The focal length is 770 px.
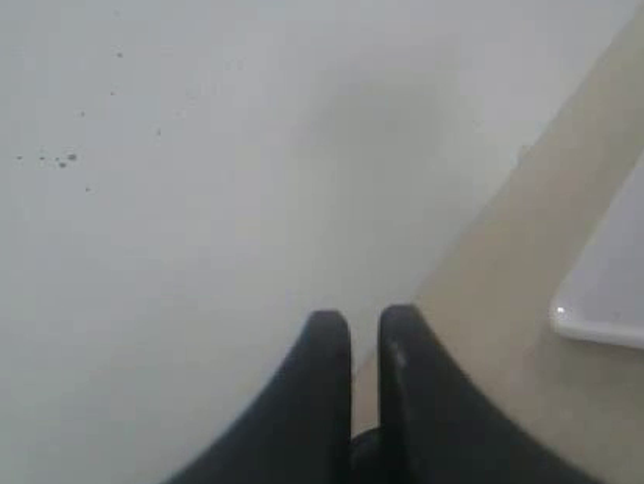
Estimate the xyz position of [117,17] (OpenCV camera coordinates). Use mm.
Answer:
(-159, -174, 596)

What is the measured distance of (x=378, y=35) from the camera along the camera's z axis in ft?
2.11

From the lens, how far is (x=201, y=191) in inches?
25.30

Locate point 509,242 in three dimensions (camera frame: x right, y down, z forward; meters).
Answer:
(0.159, 0.001, 0.648)

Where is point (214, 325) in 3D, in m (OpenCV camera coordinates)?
(-0.092, 0.071, 0.670)

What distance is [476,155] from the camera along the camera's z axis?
696 millimetres

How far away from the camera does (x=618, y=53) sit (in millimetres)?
687

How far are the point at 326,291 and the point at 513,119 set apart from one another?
0.764 ft

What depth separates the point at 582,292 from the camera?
509 millimetres

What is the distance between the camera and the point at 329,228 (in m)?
0.68

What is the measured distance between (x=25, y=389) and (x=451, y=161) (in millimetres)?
403

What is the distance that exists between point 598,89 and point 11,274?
52.3cm

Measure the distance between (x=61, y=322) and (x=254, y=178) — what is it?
19.1 centimetres

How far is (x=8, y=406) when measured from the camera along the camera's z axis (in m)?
0.63

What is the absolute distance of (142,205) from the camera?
63.3cm

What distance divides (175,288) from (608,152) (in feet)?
1.22

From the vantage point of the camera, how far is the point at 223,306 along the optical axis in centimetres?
66.9

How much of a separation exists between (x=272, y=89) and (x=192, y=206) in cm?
11.8
